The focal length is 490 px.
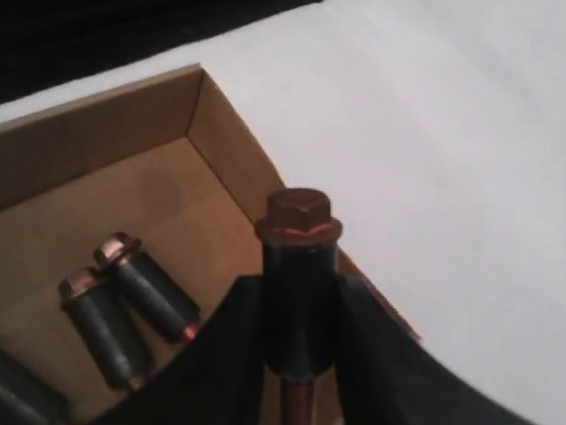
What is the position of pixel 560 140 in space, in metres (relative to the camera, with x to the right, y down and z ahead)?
(0.232, -0.060, 0.404)

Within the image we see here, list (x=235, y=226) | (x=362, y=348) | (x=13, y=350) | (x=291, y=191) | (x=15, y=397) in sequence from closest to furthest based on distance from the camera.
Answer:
(x=362, y=348) < (x=291, y=191) < (x=15, y=397) < (x=13, y=350) < (x=235, y=226)

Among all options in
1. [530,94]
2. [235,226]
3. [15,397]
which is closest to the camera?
[15,397]

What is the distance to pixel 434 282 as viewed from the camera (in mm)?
286

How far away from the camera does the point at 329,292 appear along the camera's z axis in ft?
0.345

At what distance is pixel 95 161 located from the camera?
22.7 cm

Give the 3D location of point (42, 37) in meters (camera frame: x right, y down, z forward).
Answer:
(-0.135, -0.099, 0.274)

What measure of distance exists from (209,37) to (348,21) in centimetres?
12.1

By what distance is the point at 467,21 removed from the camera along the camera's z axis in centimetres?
44.1

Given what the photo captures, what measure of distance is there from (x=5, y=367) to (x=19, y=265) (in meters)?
0.046

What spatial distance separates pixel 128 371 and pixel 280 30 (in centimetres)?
24.6

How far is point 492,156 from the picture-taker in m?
0.360

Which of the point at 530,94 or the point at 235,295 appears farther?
the point at 530,94

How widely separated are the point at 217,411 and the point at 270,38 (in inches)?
11.85

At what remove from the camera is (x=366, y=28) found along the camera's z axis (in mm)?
378

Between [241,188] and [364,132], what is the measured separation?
0.119 m

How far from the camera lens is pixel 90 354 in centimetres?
19.9

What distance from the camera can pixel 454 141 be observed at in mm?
353

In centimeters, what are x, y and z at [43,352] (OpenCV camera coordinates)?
(-9.1, 5.3, 19.3)

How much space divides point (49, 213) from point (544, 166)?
34.7 centimetres

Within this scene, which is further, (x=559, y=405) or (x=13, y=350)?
(x=559, y=405)

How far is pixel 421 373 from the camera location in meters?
0.076
